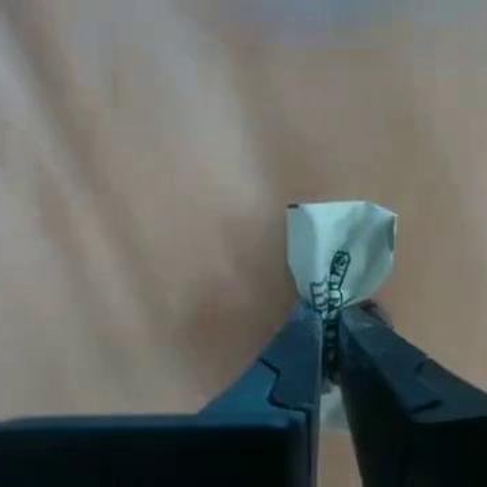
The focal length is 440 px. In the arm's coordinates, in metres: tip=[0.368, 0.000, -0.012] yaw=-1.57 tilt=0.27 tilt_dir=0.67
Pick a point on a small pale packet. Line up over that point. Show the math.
Small pale packet: pixel (341, 257)
Where the gripper would land: (330, 319)
Offset right in the picture ≈ 0.003 m
Offset up in the picture ≈ 0.017 m
Picture right, in the arm's axes = (cos(yaw), sin(yaw)) = (cos(-1.57), sin(-1.57)) = (0.001, -1.000)
Picture up, in the arm's axes = (-sin(yaw), cos(yaw)) = (1.000, 0.001)
Move = offset right × picture right + offset up × picture up = 0.003 × (0.001, -1.000) + 0.017 × (1.000, 0.001) = (0.017, -0.003) m
New position = tip + move = (0.368, 0.000) + (0.017, -0.003) = (0.385, -0.003) m
Length of the move = √(0.017² + (-0.003)²) = 0.017 m
Lined up before the move (within 0.02 m)? 0.017 < 0.02, so yes
